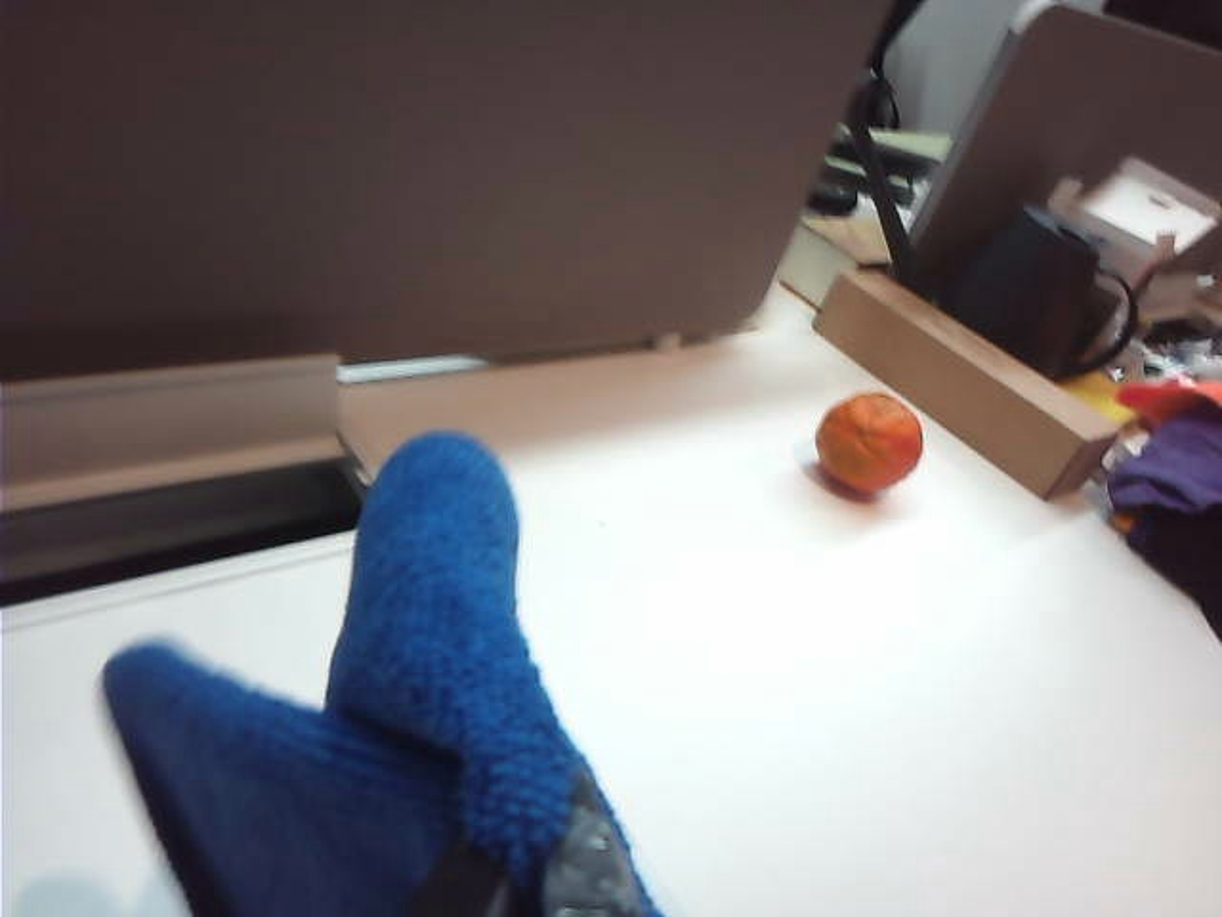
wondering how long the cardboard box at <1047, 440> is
Roughly 29.5 centimetres.
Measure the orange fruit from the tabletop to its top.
Roughly 6.9 centimetres.
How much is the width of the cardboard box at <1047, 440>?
Roughly 8.3 centimetres.
